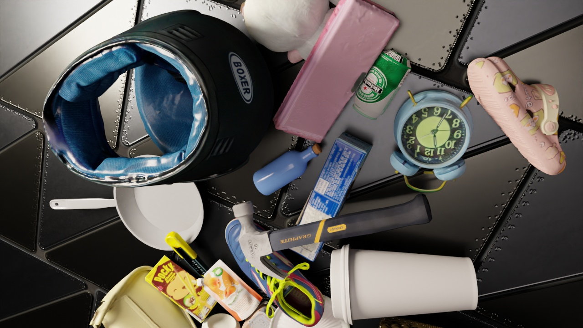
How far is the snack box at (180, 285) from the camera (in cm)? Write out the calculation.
Edge pixels: (153, 267), (210, 311)
Actual size across the view ~ 15.0 cm
Size in the image = sqrt((210 - 153)**2 + (311 - 267)**2) = 72 px
Focal length ~ 420 px
Depth = focal length * actual size / size in the image = 420 * 15.0 / 72 = 87.5 cm
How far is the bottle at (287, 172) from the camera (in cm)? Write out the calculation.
Edge pixels: (255, 187), (320, 147)
Actual size across the view ~ 13.2 cm
Size in the image = sqrt((320 - 255)**2 + (187 - 147)**2) = 76 px
Depth = focal length * actual size / size in the image = 420 * 13.2 / 76 = 72.9 cm
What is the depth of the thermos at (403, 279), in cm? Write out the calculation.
Edge pixels: (330, 284), (477, 284)
Actual size across the view ~ 24.5 cm
Size in the image = 477 - 330 = 147 px
Depth = focal length * actual size / size in the image = 420 * 24.5 / 147 = 70.0 cm
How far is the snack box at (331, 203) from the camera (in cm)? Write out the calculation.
Edge pixels: (357, 138), (299, 254)
Actual size across the view ~ 22.3 cm
Size in the image = sqrt((357 - 299)**2 + (254 - 138)**2) = 130 px
Depth = focal length * actual size / size in the image = 420 * 22.3 / 130 = 72.0 cm
